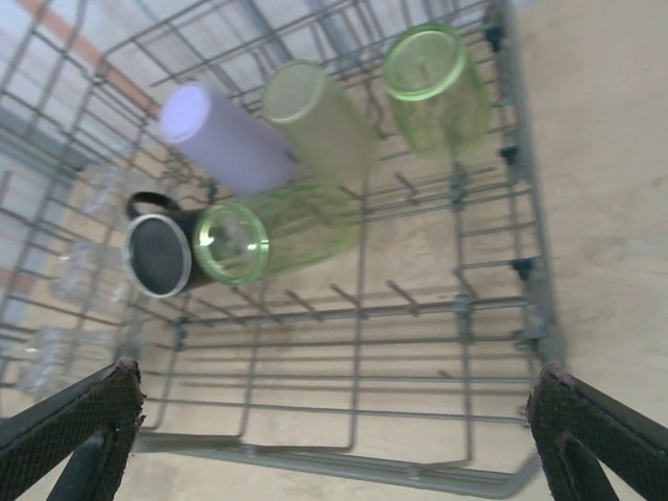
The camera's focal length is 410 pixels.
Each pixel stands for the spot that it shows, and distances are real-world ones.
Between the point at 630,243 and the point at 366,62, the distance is 15 inches.
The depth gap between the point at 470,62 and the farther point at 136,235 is 3 inches.
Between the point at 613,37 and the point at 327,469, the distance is 18 inches.
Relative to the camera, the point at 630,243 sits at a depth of 12 inches.
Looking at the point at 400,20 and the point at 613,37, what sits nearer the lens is the point at 613,37.
